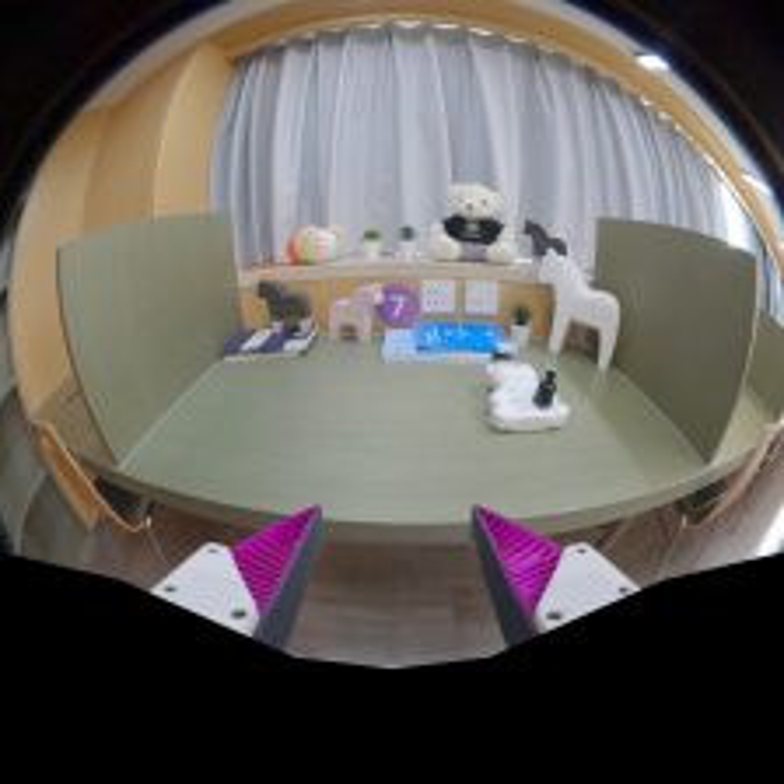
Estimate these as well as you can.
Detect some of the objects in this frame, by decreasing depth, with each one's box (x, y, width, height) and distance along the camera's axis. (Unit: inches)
- small potted plant: [364, 228, 18, 34], 32.7 in
- purple round number sign: [374, 284, 46, 42], 31.1 in
- small potted plant: [399, 224, 17, 38], 30.8 in
- orange and white plush toy: [287, 224, 59, 42], 30.2 in
- white wall socket: [420, 280, 35, 35], 30.1 in
- white wall socket: [466, 280, 31, 35], 29.7 in
- white teddy bear: [430, 186, 88, 80], 29.4 in
- dark gray horse figurine: [256, 280, 56, 52], 29.0 in
- dark gray horse figurine: [522, 220, 45, 39], 28.9 in
- pink horse figurine: [329, 284, 56, 59], 28.6 in
- small potted plant: [511, 304, 21, 42], 28.6 in
- dark blue book: [220, 329, 98, 31], 28.1 in
- blue book: [413, 322, 101, 32], 28.1 in
- white horse figurine: [539, 248, 81, 123], 24.4 in

